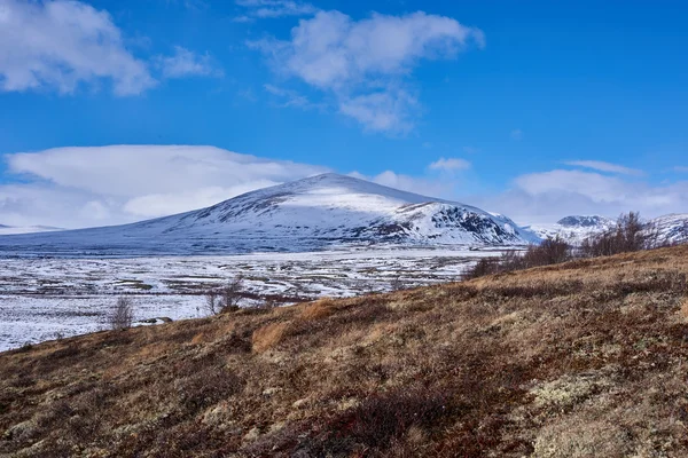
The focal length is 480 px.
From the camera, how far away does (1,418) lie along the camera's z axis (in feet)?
56.4

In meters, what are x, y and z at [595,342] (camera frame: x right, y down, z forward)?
(6.22, 2.82, 11.91)

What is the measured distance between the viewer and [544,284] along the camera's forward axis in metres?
23.3

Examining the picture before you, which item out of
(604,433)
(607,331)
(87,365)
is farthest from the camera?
(87,365)

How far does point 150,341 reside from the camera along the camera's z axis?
3200 centimetres

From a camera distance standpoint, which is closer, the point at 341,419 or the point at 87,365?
the point at 341,419

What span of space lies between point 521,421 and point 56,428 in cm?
1343

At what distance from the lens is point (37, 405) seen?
18.4 metres

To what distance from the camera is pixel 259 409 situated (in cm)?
1220

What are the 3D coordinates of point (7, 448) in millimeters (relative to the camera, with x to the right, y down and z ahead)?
(-9637, 6288, 13805)

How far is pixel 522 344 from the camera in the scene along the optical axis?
12.9 meters

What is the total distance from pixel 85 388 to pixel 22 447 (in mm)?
5408

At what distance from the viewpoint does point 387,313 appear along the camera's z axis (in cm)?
2208

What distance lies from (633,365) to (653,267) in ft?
62.8

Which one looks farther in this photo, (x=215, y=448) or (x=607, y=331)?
(x=607, y=331)

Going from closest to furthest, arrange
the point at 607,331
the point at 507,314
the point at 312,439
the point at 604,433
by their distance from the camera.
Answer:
the point at 604,433, the point at 312,439, the point at 607,331, the point at 507,314

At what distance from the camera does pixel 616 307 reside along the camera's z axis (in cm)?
1500

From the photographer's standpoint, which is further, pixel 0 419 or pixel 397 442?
pixel 0 419

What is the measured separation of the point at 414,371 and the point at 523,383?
295 cm

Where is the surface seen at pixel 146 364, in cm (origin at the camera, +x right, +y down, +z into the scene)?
(-879, 604, 2142)

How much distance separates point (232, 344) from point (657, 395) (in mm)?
16675

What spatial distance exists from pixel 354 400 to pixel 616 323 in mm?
7519

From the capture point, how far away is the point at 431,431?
902cm
